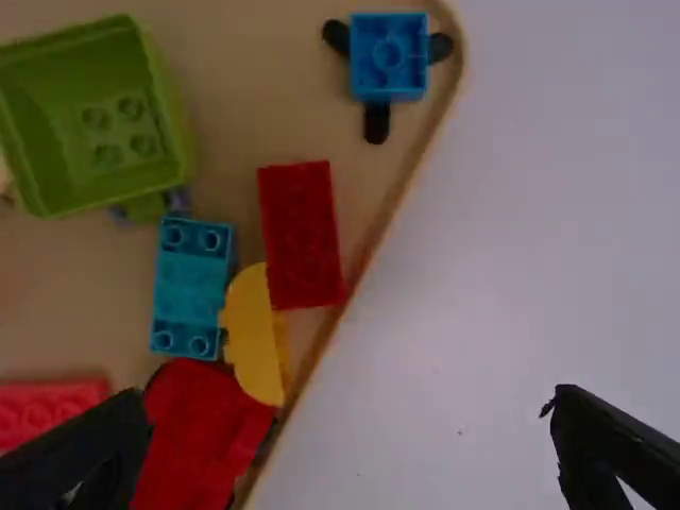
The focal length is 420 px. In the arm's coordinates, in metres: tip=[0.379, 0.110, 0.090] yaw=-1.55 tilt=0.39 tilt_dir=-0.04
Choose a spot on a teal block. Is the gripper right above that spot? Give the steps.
Teal block: at (191, 287)
Spot straight below the gripper: (344, 313)
Offset right in the picture ≈ -0.070 m
Offset up in the picture ≈ 0.016 m
Picture right, in the arm's axes = (cos(yaw), sin(yaw)) = (cos(-1.55), sin(-1.55)) = (0.021, -1.000)
Picture up, in the arm's axes = (-sin(yaw), cos(yaw)) = (1.000, 0.021)
Move = offset right × picture right + offset up × picture up = -0.070 × (0.021, -1.000) + 0.016 × (1.000, 0.021) = (0.015, 0.070) m
Goal = tip + move = (0.379, 0.110) + (0.015, 0.070) = (0.394, 0.180) m
Length of the move = √(0.015² + 0.070²) = 0.072 m
Lined up (within 0.02 m)? 0.072 ≥ 0.02, so no
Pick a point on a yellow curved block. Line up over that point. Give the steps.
Yellow curved block: at (255, 335)
Spot straight below the gripper: (344, 313)
Offset right in the picture ≈ -0.039 m
Offset up in the picture ≈ -0.004 m
Picture right, in the arm's axes = (cos(yaw), sin(yaw)) = (cos(-1.55), sin(-1.55)) = (0.021, -1.000)
Picture up, in the arm's axes = (-sin(yaw), cos(yaw)) = (1.000, 0.021)
Move = offset right × picture right + offset up × picture up = -0.039 × (0.021, -1.000) + (-0.004) × (1.000, 0.021) = (-0.005, 0.039) m
Goal = tip + move = (0.379, 0.110) + (-0.005, 0.039) = (0.374, 0.149) m
Length of the move = √((-0.005)² + 0.039²) = 0.039 m
Already lined up (within 0.02 m)? 0.039 ≥ 0.02, so no
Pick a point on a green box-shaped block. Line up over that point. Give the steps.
Green box-shaped block: at (90, 128)
Spot straight below the gripper: (344, 313)
Offset right in the picture ≈ -0.107 m
Offset up in the picture ≈ 0.085 m
Picture right, in the arm's axes = (cos(yaw), sin(yaw)) = (cos(-1.55), sin(-1.55)) = (0.021, -1.000)
Picture up, in the arm's axes = (-sin(yaw), cos(yaw)) = (1.000, 0.021)
Move = offset right × picture right + offset up × picture up = -0.107 × (0.021, -1.000) + 0.085 × (1.000, 0.021) = (0.083, 0.109) m
Goal = tip + move = (0.379, 0.110) + (0.083, 0.109) = (0.462, 0.219) m
Length of the move = √(0.083² + 0.109²) = 0.137 m
Already lined up (within 0.02 m)? 0.137 ≥ 0.02, so no
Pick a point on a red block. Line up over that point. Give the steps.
Red block: at (302, 234)
Spot straight below the gripper: (344, 313)
Offset right in the picture ≈ -0.019 m
Offset up in the picture ≈ 0.040 m
Picture right, in the arm's axes = (cos(yaw), sin(yaw)) = (cos(-1.55), sin(-1.55)) = (0.021, -1.000)
Picture up, in the arm's axes = (-sin(yaw), cos(yaw)) = (1.000, 0.021)
Move = offset right × picture right + offset up × picture up = -0.019 × (0.021, -1.000) + 0.040 × (1.000, 0.021) = (0.040, 0.020) m
Goal = tip + move = (0.379, 0.110) + (0.040, 0.020) = (0.419, 0.130) m
Length of the move = √(0.040² + 0.020²) = 0.045 m
Already lined up (within 0.02 m)? 0.045 ≥ 0.02, so no
